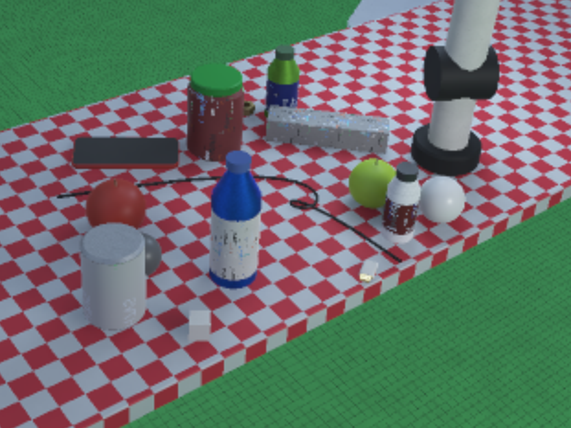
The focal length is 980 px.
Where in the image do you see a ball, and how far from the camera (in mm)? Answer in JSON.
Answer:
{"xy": [441, 199], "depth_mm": 1343}

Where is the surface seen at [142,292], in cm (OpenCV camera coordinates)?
(-16.9, 9.3, 117.2)

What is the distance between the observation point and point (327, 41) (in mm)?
1807

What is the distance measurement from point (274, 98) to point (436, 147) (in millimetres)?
268

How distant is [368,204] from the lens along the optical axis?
1380mm

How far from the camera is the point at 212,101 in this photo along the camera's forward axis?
1400mm

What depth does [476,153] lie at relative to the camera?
147.7 centimetres

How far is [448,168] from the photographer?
4.817 feet

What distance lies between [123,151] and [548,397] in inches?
45.07

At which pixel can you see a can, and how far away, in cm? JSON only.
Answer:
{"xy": [112, 276], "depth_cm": 112.3}

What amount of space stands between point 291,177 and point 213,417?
29.35 inches

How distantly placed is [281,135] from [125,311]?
461 millimetres

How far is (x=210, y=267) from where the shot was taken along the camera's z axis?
125.6 centimetres

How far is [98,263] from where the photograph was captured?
1.113 m

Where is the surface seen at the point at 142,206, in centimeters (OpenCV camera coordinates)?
(-18.8, -1.0, 129.2)

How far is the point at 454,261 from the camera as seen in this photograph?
96.62 inches

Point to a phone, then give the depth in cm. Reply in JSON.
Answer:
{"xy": [125, 153], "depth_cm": 145.8}
